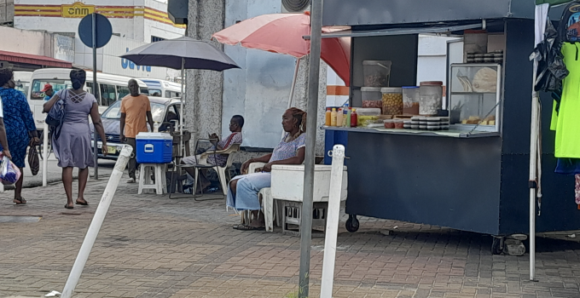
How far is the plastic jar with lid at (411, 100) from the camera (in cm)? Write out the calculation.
Endpoints: (410, 86), (410, 115)
Actual size ≈ 28.6 cm
Size in pixels = 115 − 86 = 29 px
Focal length ≈ 830 px
Depth = focal length × actual size / size in pixels = 830 × 28.6 / 29 = 818.6 cm
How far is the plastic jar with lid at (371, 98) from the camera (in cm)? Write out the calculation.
Endpoints: (371, 86), (371, 107)
Actual size ≈ 22.4 cm
Size in pixels = 107 − 86 = 21 px
Depth = focal length × actual size / size in pixels = 830 × 22.4 / 21 = 885.3 cm
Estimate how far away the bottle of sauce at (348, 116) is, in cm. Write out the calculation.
Endpoints: (348, 107), (347, 127)
Actual size ≈ 20.4 cm
Size in pixels = √((348 − 347)² + (127 − 107)²) = 20 px
Depth = focal length × actual size / size in pixels = 830 × 20.4 / 20 = 846.6 cm
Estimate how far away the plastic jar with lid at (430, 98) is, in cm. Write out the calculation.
Endpoints: (430, 80), (430, 115)
Actual size ≈ 33.0 cm
Size in pixels = 115 − 80 = 35 px
Depth = focal length × actual size / size in pixels = 830 × 33.0 / 35 = 782.6 cm
